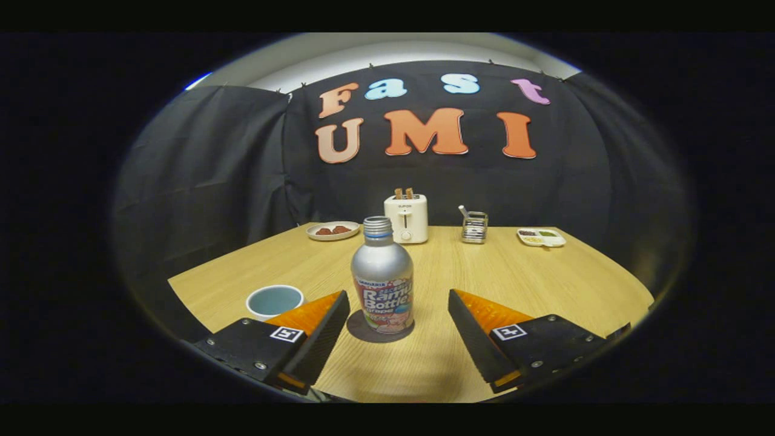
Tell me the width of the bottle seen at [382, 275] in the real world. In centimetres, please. 6.8 cm
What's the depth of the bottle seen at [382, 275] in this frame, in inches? 7.8 in
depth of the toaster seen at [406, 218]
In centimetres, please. 65.9 cm
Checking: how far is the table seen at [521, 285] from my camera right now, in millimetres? 323 mm
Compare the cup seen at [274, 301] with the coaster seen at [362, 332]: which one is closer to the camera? the cup
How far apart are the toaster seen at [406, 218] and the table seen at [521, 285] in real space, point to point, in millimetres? 437 mm
